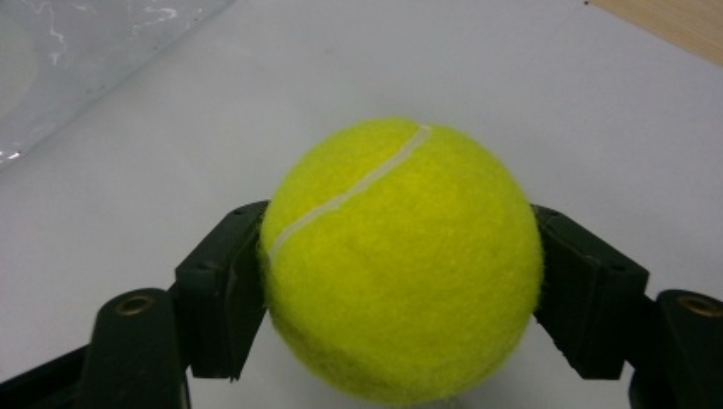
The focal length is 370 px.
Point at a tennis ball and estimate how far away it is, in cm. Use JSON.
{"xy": [399, 251], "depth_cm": 6.7}
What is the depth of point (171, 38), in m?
0.195
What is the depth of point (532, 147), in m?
0.159
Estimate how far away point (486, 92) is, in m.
0.171
